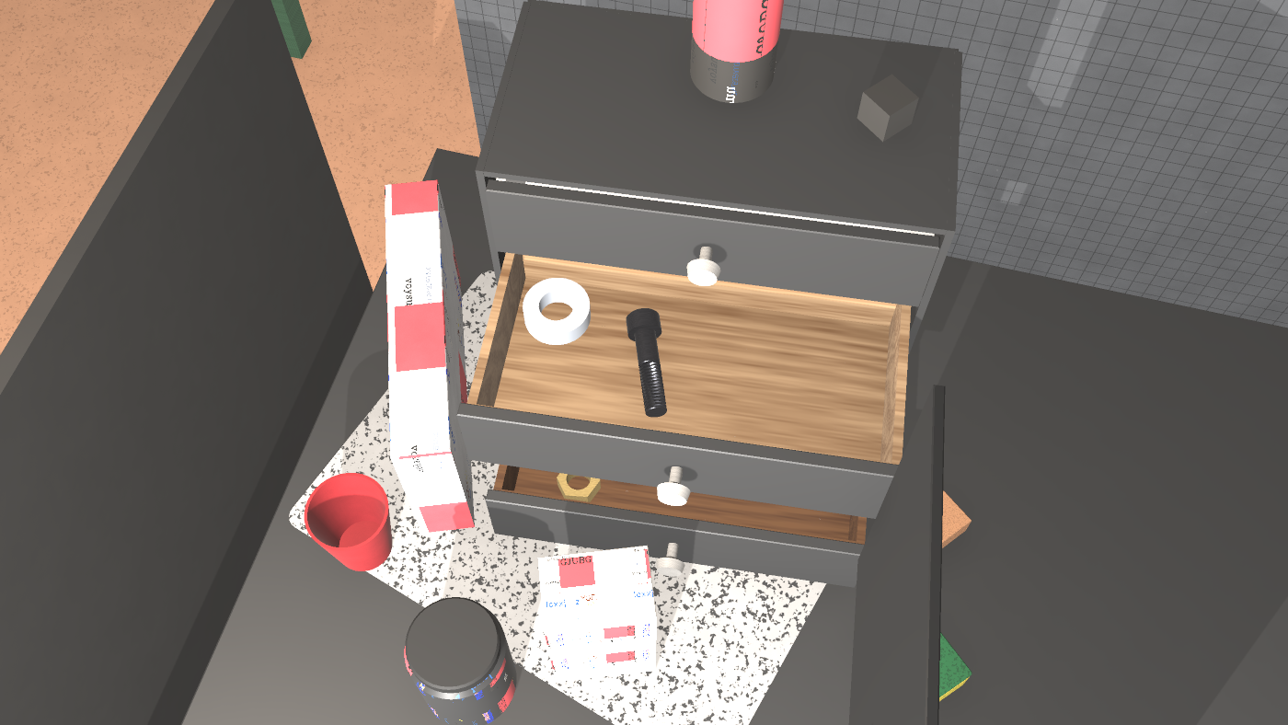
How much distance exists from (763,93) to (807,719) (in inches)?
22.87

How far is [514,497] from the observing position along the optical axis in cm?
116.6

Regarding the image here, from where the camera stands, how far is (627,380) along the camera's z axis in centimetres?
110.6

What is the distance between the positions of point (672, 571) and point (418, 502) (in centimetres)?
25.4

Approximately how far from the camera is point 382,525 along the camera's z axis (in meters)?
1.16

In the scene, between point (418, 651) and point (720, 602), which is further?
point (720, 602)

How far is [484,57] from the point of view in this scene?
5.073ft

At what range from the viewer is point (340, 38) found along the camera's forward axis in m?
2.71

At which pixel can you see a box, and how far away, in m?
(599,613), 1.038 m

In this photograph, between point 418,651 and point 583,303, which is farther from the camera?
point 583,303

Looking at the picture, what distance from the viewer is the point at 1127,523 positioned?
1256 mm

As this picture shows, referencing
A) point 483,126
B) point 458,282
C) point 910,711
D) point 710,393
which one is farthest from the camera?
point 483,126

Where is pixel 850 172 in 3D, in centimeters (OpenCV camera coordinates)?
(16.6, -15.3, 98.4)

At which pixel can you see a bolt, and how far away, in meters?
(648, 358), 1.088 meters

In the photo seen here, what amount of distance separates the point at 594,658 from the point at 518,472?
234 mm

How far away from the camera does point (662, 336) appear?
1129 mm

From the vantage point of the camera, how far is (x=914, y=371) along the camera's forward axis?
1344 millimetres

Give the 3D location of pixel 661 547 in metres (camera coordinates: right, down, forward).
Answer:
(0.018, 0.182, 1.200)

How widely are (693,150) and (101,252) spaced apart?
0.58m
